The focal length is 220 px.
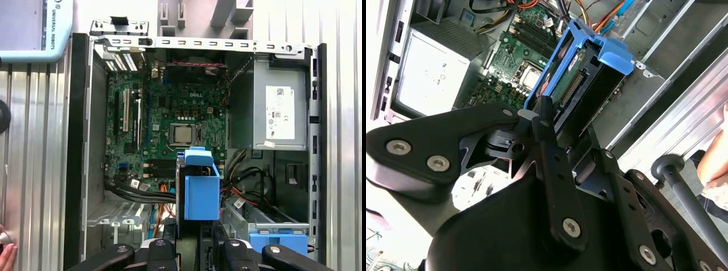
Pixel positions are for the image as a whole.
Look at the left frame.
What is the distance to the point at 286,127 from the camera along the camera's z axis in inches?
12.76

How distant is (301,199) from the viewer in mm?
347

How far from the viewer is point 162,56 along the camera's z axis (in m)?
0.334

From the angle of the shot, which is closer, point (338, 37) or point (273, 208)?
point (273, 208)

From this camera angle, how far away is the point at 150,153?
455mm

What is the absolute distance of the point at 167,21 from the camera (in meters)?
0.464

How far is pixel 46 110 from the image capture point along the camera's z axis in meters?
0.469

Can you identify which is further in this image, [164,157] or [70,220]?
[164,157]

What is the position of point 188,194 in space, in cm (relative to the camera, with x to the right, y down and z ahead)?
(0.4, 3.2, 12.8)

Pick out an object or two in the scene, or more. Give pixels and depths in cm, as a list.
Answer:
- disk (201,189): 12.8 cm

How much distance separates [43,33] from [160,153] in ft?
1.094

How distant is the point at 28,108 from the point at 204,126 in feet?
1.225

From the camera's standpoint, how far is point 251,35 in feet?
1.603

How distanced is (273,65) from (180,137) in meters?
0.215

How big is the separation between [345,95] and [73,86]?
0.549 m

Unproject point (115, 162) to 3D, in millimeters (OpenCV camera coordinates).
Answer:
(-133, 48, 451)

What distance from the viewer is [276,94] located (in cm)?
32.6

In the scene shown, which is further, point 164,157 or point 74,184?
point 164,157
